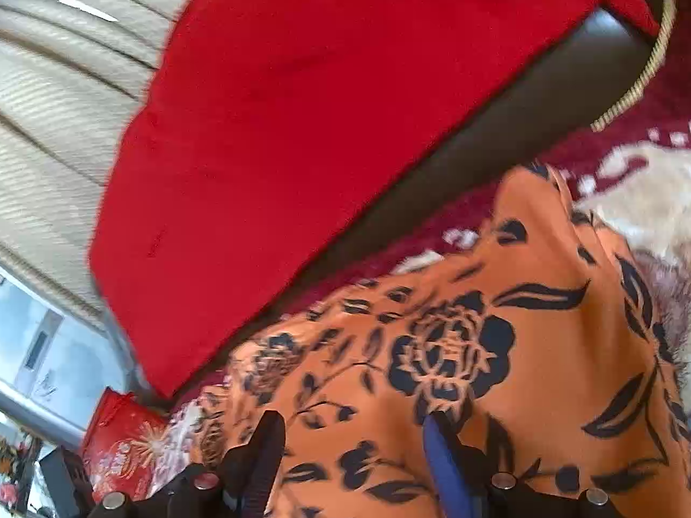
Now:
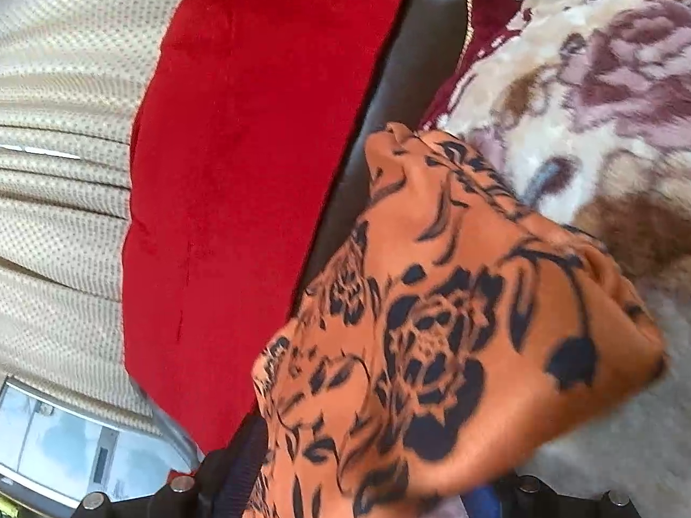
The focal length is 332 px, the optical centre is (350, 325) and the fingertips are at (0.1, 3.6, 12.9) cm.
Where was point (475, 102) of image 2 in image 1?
[651, 211]
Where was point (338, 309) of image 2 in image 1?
[403, 387]
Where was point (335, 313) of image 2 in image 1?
[395, 387]
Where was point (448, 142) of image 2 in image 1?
[628, 264]
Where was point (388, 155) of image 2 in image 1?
[552, 224]
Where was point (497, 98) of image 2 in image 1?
[686, 238]
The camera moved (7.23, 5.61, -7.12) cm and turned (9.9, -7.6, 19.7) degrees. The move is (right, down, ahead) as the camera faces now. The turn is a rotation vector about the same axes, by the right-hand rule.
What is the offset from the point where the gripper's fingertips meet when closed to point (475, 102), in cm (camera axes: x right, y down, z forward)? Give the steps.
In image 1: (651, 211)
Lens distortion: too large to triangulate
Estimated depth ≈ 18.6 cm
Right of the camera ≈ 9.0 cm
Down from the camera ≈ -16.0 cm
Offset = (right, down, depth) − fingertips = (9.0, -16.0, 18.6) − (0.1, 3.6, 12.9) = (8.9, -19.6, 5.7) cm
Between the fingers? no
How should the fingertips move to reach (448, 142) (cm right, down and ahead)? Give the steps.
In image 1: (628, 264)
Lens distortion: too large to triangulate
Estimated depth ≈ 17.1 cm
Right of the camera ≈ 5.8 cm
Down from the camera ≈ -11.0 cm
Offset = (right, down, depth) − fingertips = (5.8, -11.0, 17.1) − (0.1, 3.6, 12.9) = (5.7, -14.6, 4.2) cm
Between the fingers? no
